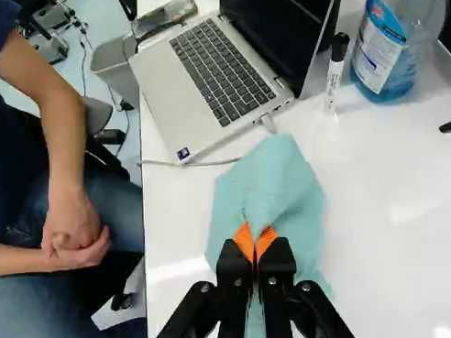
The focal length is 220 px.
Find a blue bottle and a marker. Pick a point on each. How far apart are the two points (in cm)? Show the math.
Blue bottle: at (402, 22), depth ≈ 23.2 cm
Marker: at (341, 38), depth ≈ 23.4 cm
Difference across the image ≈ 6.9 cm
Depth difference = 23.4 - 23.2 = 0.2 cm
Straight-line distance = √(difference across the image² + depth difference²) = √(6.9² + 0.2²) = 6.9 cm
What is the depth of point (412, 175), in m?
0.283
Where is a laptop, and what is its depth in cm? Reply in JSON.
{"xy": [236, 66], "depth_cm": 39.2}
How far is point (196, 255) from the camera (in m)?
0.292
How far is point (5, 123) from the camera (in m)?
0.477
